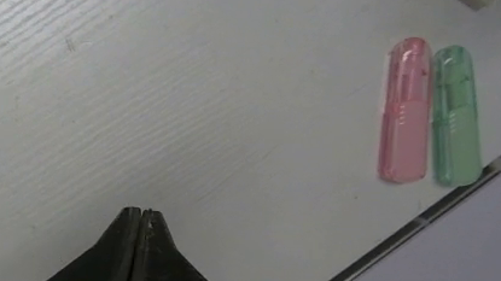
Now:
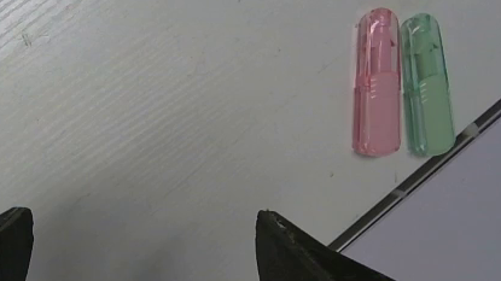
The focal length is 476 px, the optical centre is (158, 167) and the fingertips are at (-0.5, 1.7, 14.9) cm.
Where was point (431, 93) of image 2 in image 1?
[460, 124]
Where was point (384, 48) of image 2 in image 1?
[415, 77]
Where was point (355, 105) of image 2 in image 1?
[383, 131]
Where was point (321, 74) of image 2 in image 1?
[352, 97]
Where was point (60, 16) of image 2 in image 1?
[104, 24]
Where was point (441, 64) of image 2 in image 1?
[471, 96]
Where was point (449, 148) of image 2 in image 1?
[475, 180]
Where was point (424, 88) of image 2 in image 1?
[453, 118]
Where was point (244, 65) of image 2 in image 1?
[277, 84]
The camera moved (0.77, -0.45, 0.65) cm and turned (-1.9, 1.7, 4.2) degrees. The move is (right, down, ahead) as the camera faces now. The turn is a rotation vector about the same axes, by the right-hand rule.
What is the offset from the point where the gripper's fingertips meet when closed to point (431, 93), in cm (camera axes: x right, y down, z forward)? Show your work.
Match in image 1: (460, 124)
Lens distortion: small
Without the rotation = (460, 124) rotated by (1.9, -1.7, -4.2) degrees = (437, 88)
Disparity in x = 437 - 431 = 6 px, too small to triangulate
Depth by eye: about 28.1 cm
Right of the camera: about 16.3 cm
Down from the camera: about -4.4 cm
From the fingertips = (right, down, depth) - fingertips = (16.3, -4.4, 28.1) - (-0.5, 1.7, 14.9) = (16.8, -6.1, 13.2) cm
Between the fingers? no
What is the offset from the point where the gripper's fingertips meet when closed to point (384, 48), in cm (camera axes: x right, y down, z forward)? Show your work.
Match in image 1: (415, 77)
Lens distortion: small
Without the rotation = (415, 77) rotated by (1.9, -1.7, -4.2) degrees = (391, 44)
Disparity in x = 391 - 384 = 7 px, too small to triangulate
Depth by eye: about 27.1 cm
Right of the camera = (x - centre x) * depth / focal length = (384 - 158) * 27.1 / 476 = 12.9 cm
Down from the camera = (y - centre y) * depth / focal length = (48 - 167) * 27.1 / 476 = -6.8 cm
From the fingertips = (right, down, depth) - fingertips = (12.9, -6.8, 27.1) - (-0.5, 1.7, 14.9) = (13.4, -8.5, 12.2) cm
Between the fingers? no
